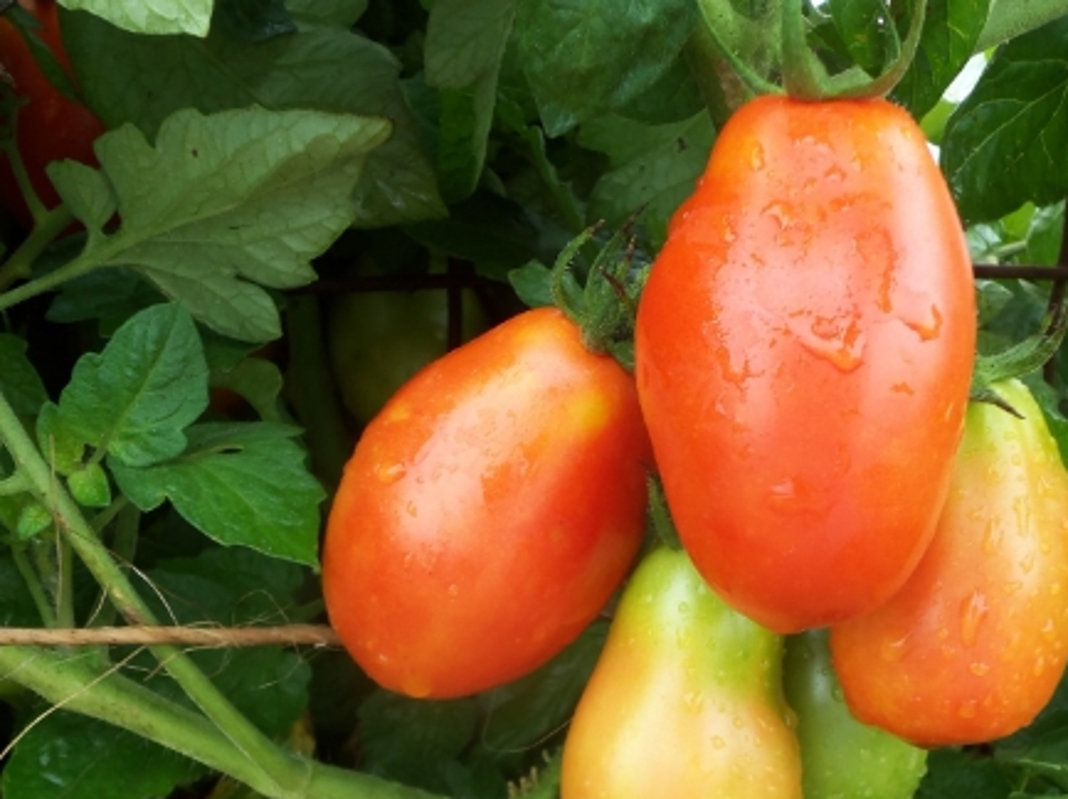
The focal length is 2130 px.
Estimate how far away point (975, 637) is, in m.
0.345
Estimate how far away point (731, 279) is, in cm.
31.8
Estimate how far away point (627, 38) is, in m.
0.337
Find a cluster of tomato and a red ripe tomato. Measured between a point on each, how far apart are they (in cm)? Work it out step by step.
Cluster of tomato: pixel (699, 642), depth ≈ 36.4 cm
Red ripe tomato: pixel (810, 358), depth ≈ 31.6 cm
Gap across the image ≈ 4.5 cm
Depth gap = 36.4 - 31.6 = 4.8 cm
Straight-line distance = √(gap across the image² + depth gap²) = √(4.5² + 4.8²) = 6.6 cm
